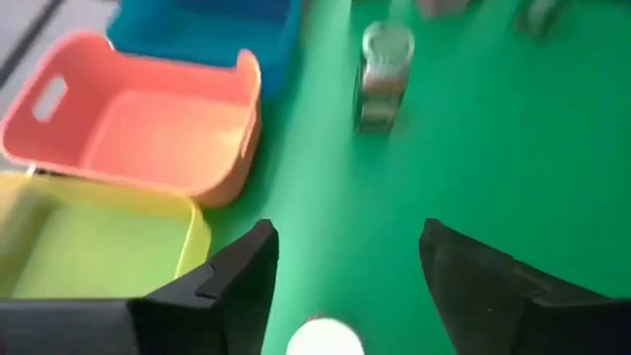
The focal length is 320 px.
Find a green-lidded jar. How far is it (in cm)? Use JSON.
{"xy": [388, 38], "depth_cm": 26.7}
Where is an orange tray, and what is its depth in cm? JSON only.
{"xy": [143, 122], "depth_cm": 35.9}
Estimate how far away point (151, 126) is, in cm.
35.7
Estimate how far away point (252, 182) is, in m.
0.338
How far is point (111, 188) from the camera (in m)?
0.271
